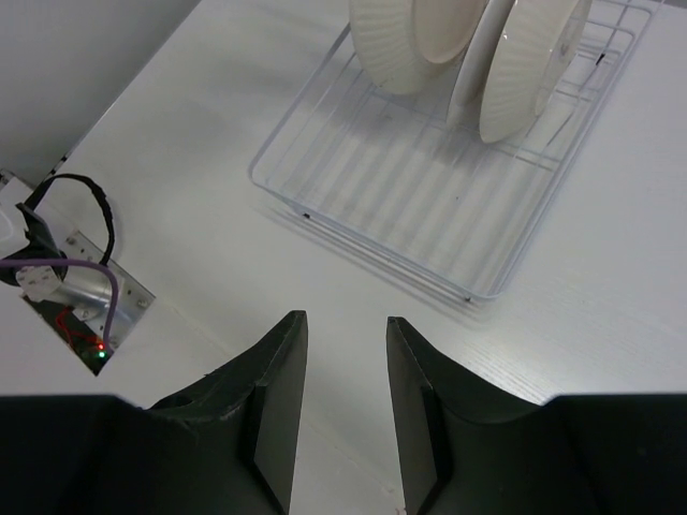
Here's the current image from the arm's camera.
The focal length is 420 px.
Question: Between the surface at (125, 189) and the surface at (293, 297), how far is it? (Unit: cm) Round it.
Answer: Close to 35 cm.

Question: Between the surface at (318, 432) and the surface at (469, 284), how far is it? (Unit: cm) Round it.
Answer: Close to 24 cm.

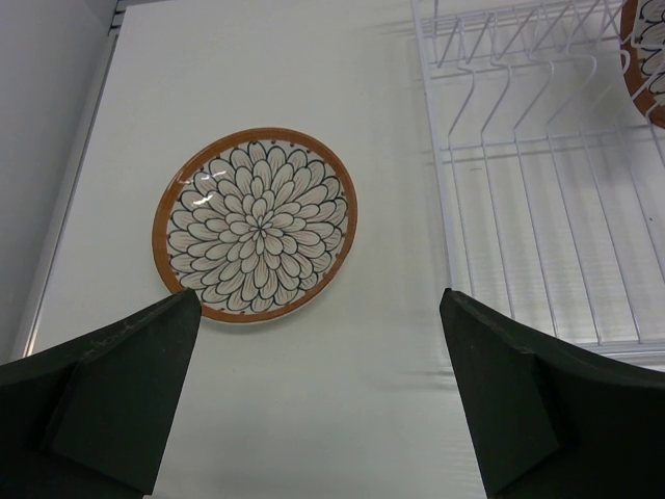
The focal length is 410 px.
Question: Between the surface at (522, 99) and the surface at (448, 320), how far is it? (Unit: cm) Round it.
Answer: Close to 37 cm.

Question: Between the surface at (263, 133) and the surface at (153, 370), how far is it? (Unit: cm) Round it.
Answer: Close to 35 cm.

